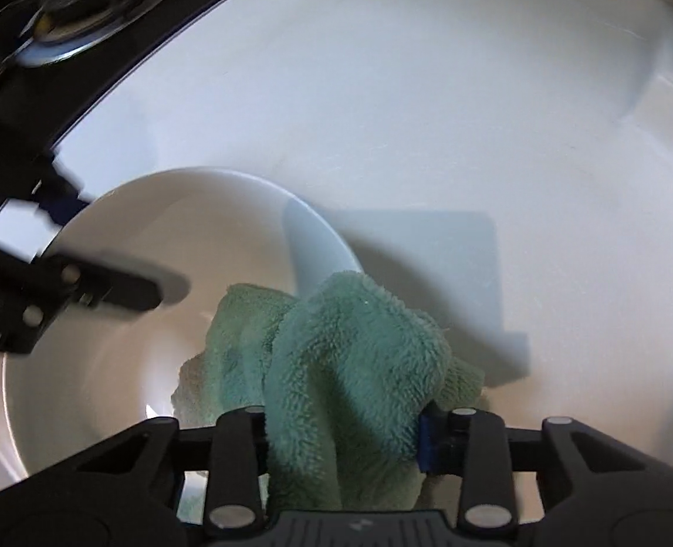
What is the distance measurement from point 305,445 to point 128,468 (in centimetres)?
3.8

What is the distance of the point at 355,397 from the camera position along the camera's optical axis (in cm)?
10.2

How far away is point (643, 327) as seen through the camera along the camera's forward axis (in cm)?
19.7

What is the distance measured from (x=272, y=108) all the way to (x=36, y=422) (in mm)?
229

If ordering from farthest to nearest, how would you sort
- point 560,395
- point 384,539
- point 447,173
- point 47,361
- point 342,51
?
point 342,51 > point 447,173 > point 560,395 > point 47,361 > point 384,539

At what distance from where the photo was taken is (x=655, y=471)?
0.181ft

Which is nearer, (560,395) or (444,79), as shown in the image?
(560,395)

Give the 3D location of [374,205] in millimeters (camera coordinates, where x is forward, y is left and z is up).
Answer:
(236, -20, 37)

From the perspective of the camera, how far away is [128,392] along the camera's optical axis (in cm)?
18.7

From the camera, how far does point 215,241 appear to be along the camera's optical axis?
6.97 inches

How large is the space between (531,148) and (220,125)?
0.20 metres

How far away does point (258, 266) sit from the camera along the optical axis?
0.590ft

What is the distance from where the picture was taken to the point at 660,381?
18.4 cm

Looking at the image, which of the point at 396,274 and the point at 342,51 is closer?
the point at 396,274

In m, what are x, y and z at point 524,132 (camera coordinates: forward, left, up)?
(0.250, -0.118, 0.091)

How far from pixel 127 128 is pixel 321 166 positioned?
0.16 metres

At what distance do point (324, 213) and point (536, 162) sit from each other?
0.13 meters

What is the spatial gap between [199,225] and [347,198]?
9.3cm

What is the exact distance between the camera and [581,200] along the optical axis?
0.750 feet

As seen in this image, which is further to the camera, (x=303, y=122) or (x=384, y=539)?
(x=303, y=122)

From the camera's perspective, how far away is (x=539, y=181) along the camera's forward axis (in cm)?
23.5

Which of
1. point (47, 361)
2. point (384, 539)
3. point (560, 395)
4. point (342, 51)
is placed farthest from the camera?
point (342, 51)

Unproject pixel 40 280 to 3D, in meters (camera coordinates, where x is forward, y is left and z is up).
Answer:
(0.135, 0.110, -0.001)
